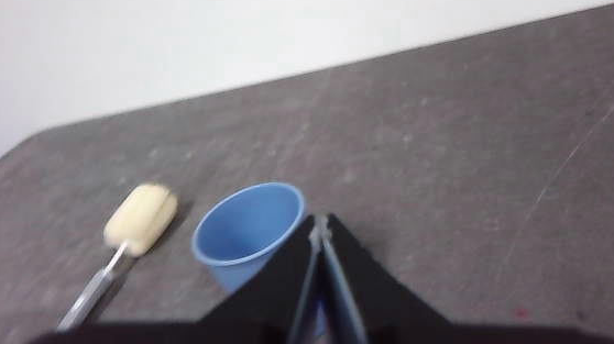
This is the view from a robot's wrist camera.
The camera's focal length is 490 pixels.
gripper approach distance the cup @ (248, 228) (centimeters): 21.8
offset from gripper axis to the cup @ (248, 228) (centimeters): left by 5.6 / down by 13.8
